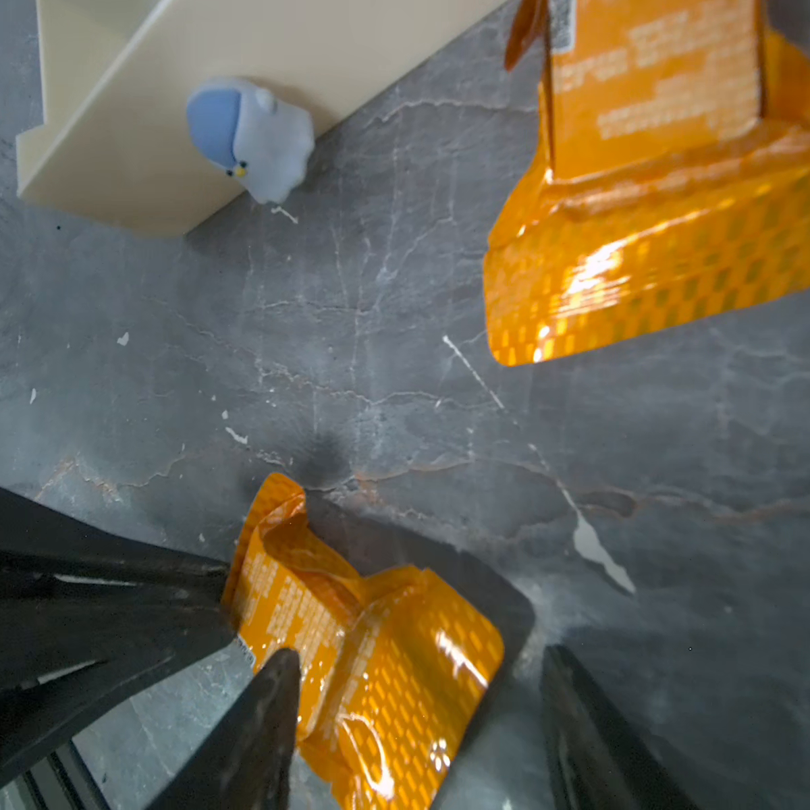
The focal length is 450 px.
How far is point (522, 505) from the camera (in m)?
0.103
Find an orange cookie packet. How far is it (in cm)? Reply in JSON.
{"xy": [401, 653], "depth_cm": 10.4}
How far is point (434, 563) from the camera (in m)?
0.115
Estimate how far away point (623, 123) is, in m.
0.079
